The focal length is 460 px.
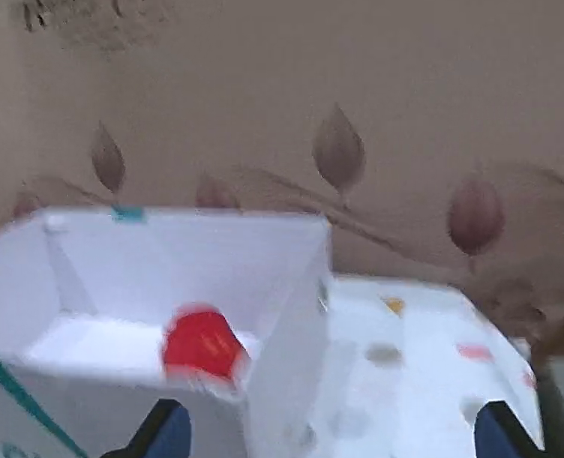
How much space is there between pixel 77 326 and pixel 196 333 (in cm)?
17.9

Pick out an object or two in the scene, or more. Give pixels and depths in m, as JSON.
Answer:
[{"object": "rolled red garment", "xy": [201, 345], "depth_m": 0.330}, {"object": "white box", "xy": [100, 315], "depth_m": 0.452}, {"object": "leaf-print curtain", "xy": [377, 23], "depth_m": 0.408}]

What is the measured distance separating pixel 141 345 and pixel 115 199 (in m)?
0.242

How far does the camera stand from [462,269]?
49.1 centimetres

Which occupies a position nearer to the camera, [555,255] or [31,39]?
[555,255]

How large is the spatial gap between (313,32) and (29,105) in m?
0.388

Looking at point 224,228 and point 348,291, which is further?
point 348,291

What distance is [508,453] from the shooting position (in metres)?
0.079

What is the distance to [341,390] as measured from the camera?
336 mm

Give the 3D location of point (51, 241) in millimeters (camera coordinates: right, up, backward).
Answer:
(-241, -8, -440)

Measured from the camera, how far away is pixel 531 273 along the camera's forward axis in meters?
0.460

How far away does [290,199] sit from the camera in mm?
521

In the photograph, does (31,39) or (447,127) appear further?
(31,39)

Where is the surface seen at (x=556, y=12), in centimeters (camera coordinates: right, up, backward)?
(24.2, 20.9, -33.7)

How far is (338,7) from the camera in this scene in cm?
41.3

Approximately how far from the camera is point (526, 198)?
16.68 inches

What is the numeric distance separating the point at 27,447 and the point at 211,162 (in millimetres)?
378

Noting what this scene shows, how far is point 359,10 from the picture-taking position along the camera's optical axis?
408 mm
